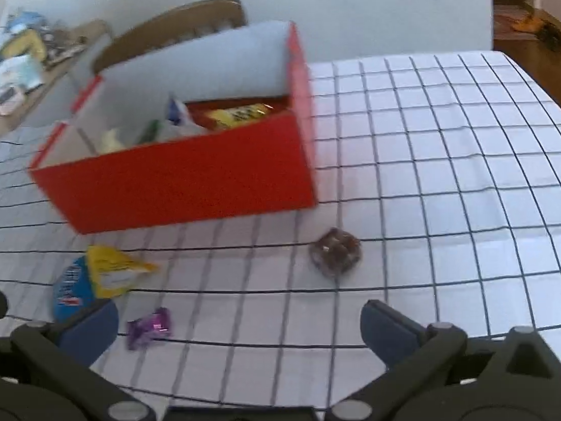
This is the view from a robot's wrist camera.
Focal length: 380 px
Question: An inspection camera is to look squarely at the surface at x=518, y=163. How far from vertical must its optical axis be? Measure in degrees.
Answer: roughly 0 deg

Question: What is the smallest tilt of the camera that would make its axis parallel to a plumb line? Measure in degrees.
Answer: roughly 44 deg

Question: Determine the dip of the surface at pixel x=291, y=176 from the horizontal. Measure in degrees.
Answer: roughly 86 deg

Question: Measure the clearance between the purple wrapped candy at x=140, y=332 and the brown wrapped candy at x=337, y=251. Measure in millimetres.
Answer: roughly 127mm

